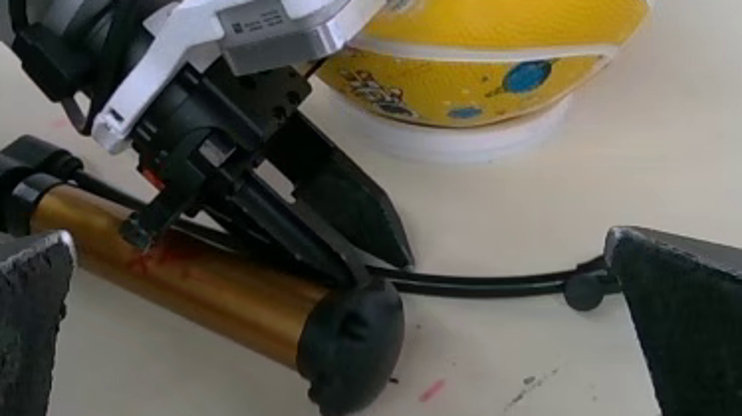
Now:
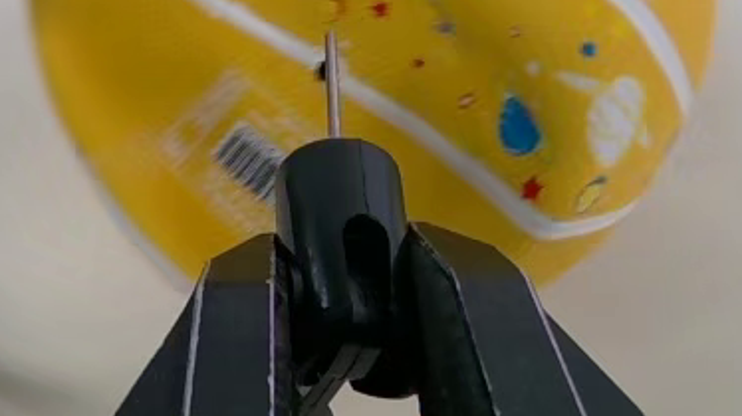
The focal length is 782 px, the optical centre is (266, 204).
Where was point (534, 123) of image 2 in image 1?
out of view
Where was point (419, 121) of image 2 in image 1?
out of view
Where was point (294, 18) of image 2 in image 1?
out of view
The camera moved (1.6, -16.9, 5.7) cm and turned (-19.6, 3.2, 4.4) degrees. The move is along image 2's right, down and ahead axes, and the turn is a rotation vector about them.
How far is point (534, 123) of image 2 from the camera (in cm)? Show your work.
Match in image 1: out of view, so can't triangulate
Depth ≈ 17.2 cm
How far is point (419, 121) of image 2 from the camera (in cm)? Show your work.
Match in image 1: out of view, so can't triangulate
Depth ≈ 18.7 cm
